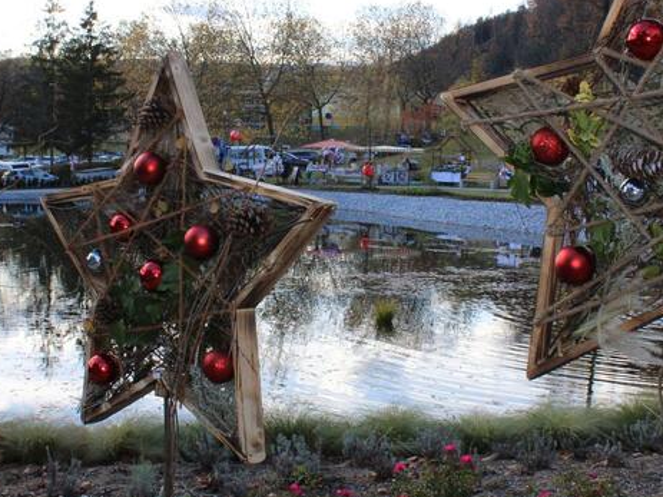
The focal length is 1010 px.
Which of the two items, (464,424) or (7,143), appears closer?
(464,424)

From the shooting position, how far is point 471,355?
1348 cm

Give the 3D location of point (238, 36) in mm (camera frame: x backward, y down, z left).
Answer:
(-59228, -12413, 5455)

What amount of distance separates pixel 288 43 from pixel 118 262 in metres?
57.5

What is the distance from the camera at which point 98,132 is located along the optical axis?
165ft

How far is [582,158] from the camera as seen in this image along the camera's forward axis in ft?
9.96

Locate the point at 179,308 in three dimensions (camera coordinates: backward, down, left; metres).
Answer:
(-3.59, 0.21, 0.54)

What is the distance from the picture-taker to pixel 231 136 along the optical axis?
3.77 metres

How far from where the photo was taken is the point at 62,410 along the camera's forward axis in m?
10.5

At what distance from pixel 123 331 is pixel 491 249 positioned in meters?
24.0

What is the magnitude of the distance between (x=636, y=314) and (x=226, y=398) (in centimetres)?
140

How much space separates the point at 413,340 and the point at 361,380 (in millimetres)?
2699

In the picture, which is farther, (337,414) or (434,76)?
(434,76)

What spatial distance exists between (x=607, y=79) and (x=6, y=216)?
34.3 metres

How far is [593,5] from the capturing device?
33.8m

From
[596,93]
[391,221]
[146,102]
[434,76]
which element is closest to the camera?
[596,93]

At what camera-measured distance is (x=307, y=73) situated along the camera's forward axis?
204ft

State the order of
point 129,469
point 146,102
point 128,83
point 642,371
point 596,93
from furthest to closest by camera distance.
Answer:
point 128,83 > point 642,371 > point 129,469 > point 146,102 > point 596,93

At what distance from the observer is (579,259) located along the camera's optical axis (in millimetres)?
3039

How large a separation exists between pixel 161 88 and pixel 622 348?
1.85m

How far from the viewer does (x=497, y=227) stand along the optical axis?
33583 millimetres

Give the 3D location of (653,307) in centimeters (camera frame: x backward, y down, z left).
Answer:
(-303, 17, -96)

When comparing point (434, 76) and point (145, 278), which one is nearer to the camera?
point (145, 278)
